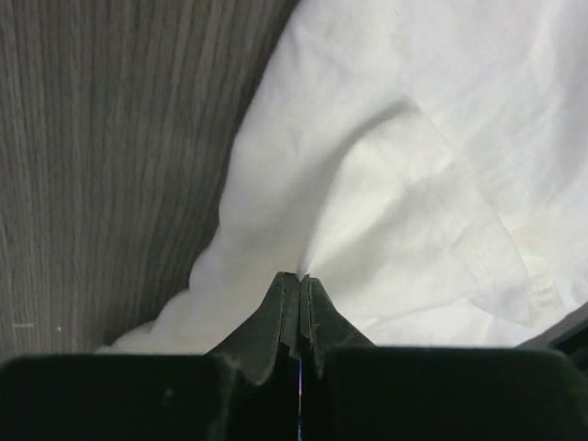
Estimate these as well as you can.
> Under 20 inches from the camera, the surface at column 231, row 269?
Yes
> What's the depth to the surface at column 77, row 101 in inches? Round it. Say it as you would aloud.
Six inches
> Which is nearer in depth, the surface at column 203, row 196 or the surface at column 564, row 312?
The surface at column 203, row 196
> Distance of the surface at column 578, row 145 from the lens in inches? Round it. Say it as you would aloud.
Six inches
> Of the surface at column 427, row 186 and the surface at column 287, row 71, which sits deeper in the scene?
The surface at column 427, row 186
